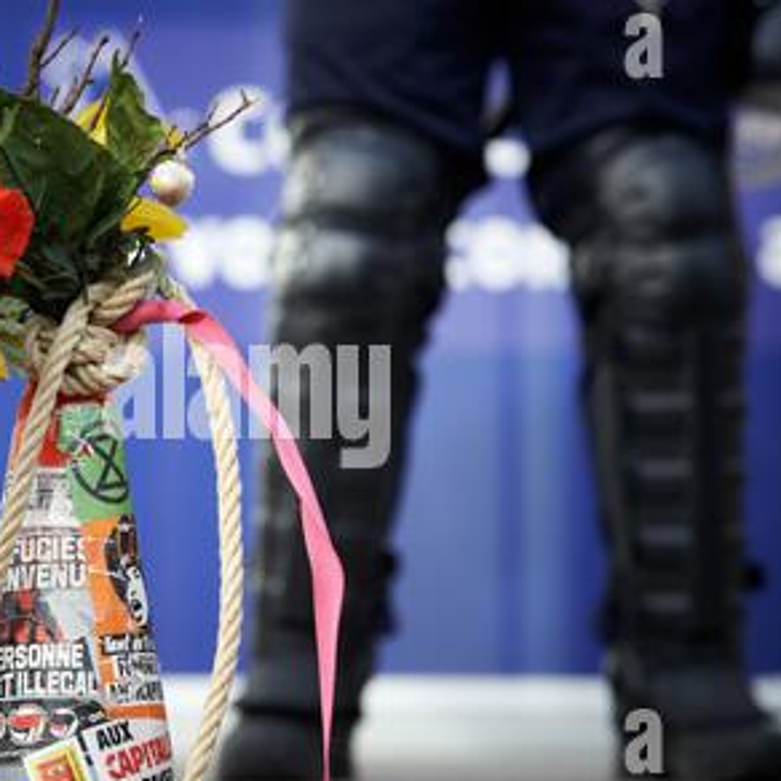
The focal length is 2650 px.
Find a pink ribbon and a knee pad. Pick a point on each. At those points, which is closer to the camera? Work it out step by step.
Pink ribbon: at (295, 477), depth ≈ 148.0 cm
Knee pad: at (659, 370), depth ≈ 224.5 cm
Depths: 148.0 < 224.5
Closer: pink ribbon
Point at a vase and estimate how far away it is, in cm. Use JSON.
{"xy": [73, 637], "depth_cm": 146.3}
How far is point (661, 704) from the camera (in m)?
2.22
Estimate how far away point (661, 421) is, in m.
2.25
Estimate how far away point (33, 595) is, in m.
1.47
